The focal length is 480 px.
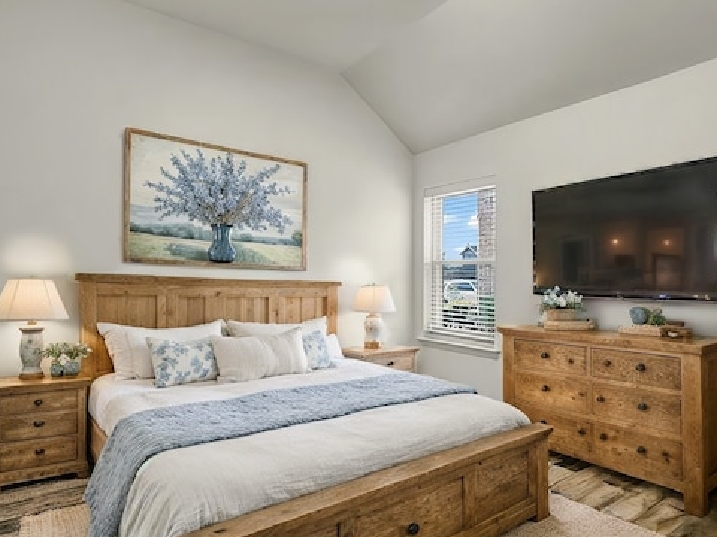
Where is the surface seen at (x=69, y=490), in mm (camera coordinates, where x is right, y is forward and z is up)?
(-1642, 2730, -1265)

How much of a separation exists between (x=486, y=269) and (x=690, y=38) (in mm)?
2215

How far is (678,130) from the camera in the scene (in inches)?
117

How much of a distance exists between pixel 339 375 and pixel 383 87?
2.73 m

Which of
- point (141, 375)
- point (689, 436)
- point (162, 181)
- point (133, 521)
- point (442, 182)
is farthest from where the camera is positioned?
point (442, 182)

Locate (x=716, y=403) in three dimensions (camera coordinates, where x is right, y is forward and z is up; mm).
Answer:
(1998, 2572, -756)

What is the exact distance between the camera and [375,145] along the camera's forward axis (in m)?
4.75

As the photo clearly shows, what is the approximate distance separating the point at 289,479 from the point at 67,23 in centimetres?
332

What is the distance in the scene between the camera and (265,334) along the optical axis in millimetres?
3365

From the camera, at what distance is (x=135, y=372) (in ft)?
9.91

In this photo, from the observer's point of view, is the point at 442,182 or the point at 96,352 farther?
the point at 442,182

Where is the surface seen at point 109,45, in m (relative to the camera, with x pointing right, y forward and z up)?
(-1.72, 3.41, 1.55)

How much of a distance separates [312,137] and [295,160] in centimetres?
31

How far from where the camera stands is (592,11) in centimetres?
292

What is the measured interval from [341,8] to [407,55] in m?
0.75

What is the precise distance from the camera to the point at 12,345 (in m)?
3.05

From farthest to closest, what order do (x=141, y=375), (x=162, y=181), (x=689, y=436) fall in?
(x=162, y=181)
(x=141, y=375)
(x=689, y=436)

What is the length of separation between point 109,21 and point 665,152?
3.85 metres

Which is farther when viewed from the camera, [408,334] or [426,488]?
[408,334]

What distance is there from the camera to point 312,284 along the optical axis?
4.15 metres

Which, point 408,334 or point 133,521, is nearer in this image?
point 133,521

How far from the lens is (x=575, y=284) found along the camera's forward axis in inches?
135

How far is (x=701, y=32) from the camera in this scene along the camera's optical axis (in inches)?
107
